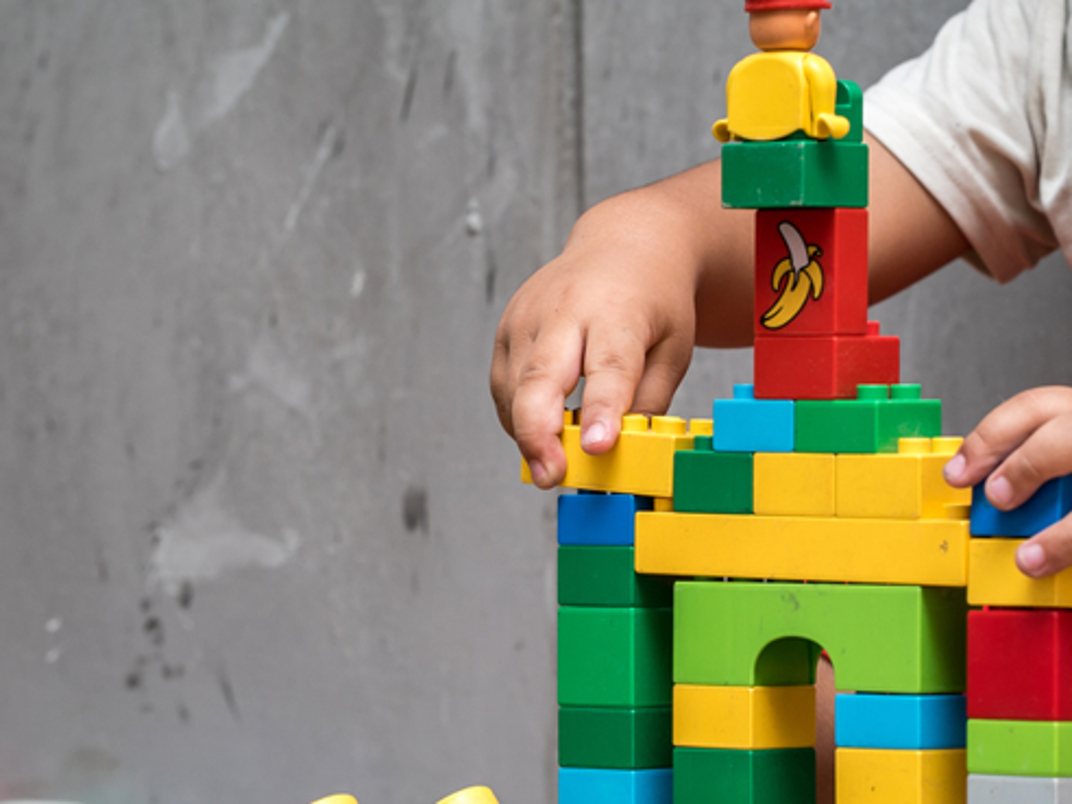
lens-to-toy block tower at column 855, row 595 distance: 80.5 centimeters.
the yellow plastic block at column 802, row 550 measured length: 9.2 centimeters.
